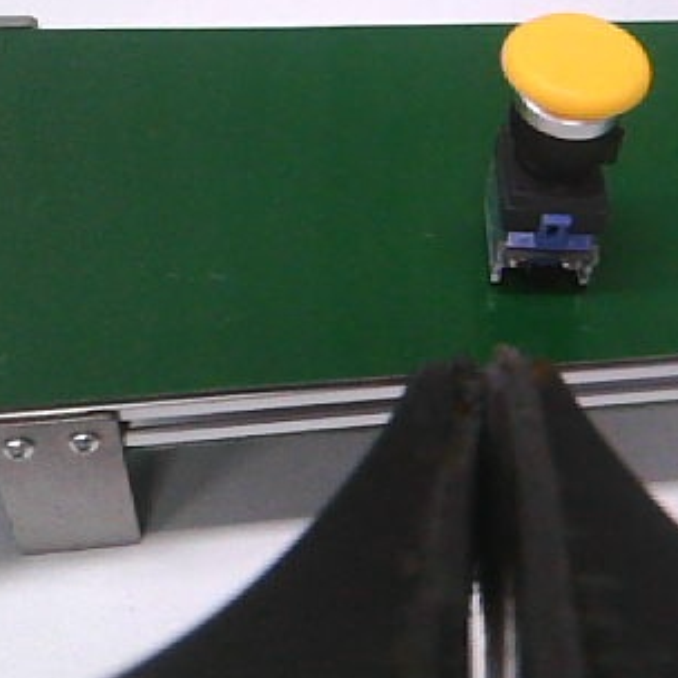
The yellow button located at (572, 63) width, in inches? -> about 1.5 in
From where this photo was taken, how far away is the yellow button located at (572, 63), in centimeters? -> about 27.4 cm
